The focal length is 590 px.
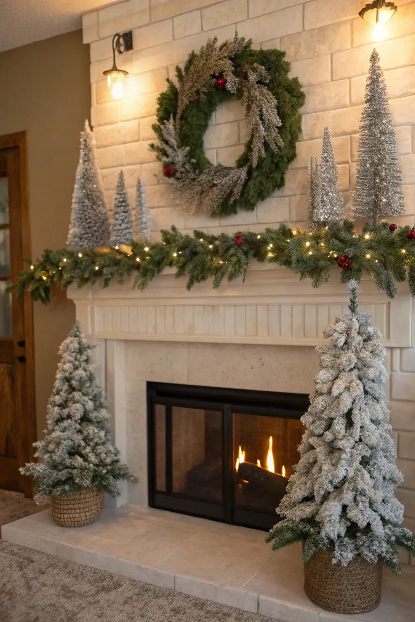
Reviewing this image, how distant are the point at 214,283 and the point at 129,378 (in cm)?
96

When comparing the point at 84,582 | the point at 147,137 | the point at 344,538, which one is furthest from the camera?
the point at 147,137

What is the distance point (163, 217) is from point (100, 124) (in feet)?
2.34

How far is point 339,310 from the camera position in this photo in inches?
101

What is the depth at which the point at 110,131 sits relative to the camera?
3326 millimetres

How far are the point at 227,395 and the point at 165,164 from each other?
1226mm

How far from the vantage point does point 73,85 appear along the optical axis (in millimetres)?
3525

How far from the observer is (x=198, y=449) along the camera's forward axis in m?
3.16

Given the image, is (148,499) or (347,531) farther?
(148,499)

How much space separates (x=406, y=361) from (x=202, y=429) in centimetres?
116

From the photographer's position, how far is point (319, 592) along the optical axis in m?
2.19

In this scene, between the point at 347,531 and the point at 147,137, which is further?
the point at 147,137

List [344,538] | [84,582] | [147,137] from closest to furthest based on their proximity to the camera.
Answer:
[344,538], [84,582], [147,137]

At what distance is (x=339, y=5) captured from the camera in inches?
102

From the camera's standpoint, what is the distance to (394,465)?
88.3 inches

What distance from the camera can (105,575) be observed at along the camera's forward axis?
265 cm

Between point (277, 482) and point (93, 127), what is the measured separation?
2.21 meters

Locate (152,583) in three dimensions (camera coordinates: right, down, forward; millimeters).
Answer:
(-240, 1183, 2555)

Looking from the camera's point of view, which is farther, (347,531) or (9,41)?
(9,41)

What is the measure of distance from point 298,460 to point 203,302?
90 cm

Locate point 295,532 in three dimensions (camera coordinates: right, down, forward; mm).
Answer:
(324, 817, 2176)

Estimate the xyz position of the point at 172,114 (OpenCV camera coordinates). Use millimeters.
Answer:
(-181, -1004, 3016)

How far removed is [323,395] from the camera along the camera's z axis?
2.24 metres
